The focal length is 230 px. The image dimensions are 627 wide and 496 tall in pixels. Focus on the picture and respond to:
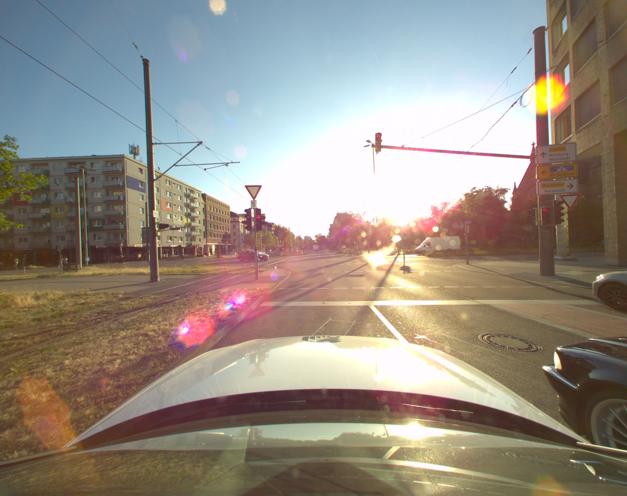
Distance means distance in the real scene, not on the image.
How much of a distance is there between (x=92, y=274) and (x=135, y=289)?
10087 mm

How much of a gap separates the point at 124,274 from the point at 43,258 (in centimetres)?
5407

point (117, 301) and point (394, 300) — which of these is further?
point (117, 301)

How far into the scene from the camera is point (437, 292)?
7.70 metres

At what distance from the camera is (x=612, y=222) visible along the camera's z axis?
12555 mm

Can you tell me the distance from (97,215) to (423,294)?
6108 cm

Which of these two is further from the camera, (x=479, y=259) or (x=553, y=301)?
(x=479, y=259)

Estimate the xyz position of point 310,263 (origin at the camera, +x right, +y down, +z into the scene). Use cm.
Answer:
(-71, 164, 2349)

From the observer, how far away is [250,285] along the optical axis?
389 inches

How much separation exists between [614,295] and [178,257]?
6282cm

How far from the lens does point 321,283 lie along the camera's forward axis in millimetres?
9951

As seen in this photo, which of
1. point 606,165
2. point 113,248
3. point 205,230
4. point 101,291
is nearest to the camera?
point 101,291

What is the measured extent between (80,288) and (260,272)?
8493 millimetres

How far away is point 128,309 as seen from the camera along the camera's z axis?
255 inches

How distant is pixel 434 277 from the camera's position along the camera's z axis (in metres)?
11.4

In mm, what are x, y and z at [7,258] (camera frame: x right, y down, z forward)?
(-63637, 2442, 48143)

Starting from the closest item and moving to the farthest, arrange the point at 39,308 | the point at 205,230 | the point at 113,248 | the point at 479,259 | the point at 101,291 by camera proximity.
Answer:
1. the point at 39,308
2. the point at 101,291
3. the point at 479,259
4. the point at 113,248
5. the point at 205,230

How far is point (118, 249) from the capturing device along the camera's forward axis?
145 feet

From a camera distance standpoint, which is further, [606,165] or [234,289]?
[606,165]

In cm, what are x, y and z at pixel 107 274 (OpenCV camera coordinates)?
(-1429, 184, 1595)

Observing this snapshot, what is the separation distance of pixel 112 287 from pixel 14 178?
16.4 feet

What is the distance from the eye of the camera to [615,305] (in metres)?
5.60

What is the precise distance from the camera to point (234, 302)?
6308mm
